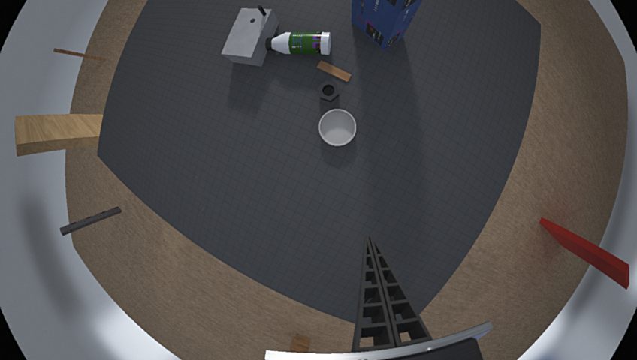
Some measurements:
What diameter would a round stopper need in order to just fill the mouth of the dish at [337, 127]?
Around 69 mm.
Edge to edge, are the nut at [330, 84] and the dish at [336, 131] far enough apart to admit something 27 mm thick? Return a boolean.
False
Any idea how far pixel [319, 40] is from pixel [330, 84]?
Around 93 mm.
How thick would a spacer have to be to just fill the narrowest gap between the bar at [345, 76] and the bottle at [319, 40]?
Around 14 mm.
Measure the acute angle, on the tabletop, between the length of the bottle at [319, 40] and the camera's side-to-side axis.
Around 5 degrees.
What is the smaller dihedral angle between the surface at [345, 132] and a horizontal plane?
Around 0 degrees.
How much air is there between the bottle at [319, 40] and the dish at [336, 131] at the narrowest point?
Around 119 mm.
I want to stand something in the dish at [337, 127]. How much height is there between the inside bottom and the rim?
Around 17 mm.
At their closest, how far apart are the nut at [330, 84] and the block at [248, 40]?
Around 146 mm.
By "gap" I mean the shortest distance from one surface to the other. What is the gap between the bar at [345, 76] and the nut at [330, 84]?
Around 17 mm.
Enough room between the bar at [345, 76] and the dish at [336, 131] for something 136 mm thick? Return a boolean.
False
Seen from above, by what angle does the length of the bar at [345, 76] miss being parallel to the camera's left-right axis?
Around 29 degrees.
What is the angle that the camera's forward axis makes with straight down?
Around 12 degrees.
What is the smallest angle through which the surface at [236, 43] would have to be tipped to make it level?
Around 0 degrees.
